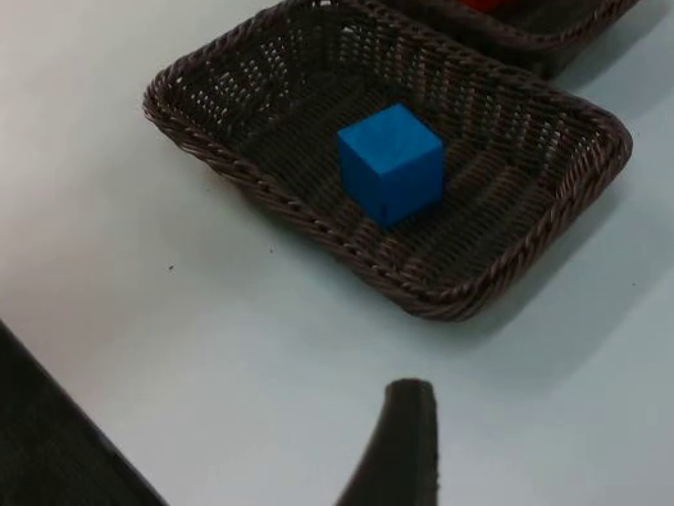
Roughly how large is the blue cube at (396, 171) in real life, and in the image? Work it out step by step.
Actual size: about 6.8 cm
Endpoints: (369, 117), (416, 211)
Size in the image = sqrt((416 - 369)^2 + (211 - 117)^2) = 105 px
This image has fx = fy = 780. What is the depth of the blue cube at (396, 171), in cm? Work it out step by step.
Depth = focal length * actual size / size in the image = 780 * 6.8 / 105 = 50.5 cm
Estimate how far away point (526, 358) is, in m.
0.45
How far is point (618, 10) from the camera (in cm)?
57.5
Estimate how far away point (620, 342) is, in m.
0.46
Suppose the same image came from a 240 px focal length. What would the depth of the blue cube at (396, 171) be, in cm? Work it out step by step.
Depth = focal length * actual size / size in the image = 240 * 6.8 / 105 = 15.5 cm
